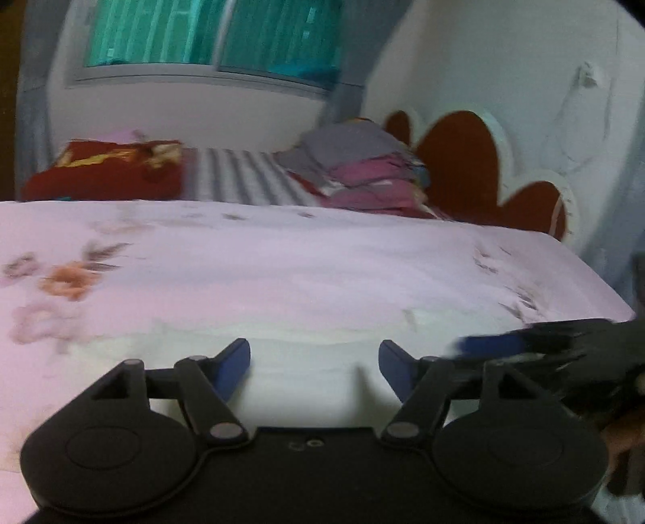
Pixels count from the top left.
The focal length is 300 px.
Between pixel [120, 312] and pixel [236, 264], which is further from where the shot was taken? Pixel [236, 264] lies farther out.
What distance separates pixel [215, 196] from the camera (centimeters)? Somewhere near 102.5 centimeters.
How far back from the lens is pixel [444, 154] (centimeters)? 133.4 centimeters or so.
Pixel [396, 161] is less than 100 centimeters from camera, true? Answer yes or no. No.
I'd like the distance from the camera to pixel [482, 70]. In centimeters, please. Depth: 108.8 centimeters.
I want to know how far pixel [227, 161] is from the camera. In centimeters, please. Depth: 136.1 centimeters.
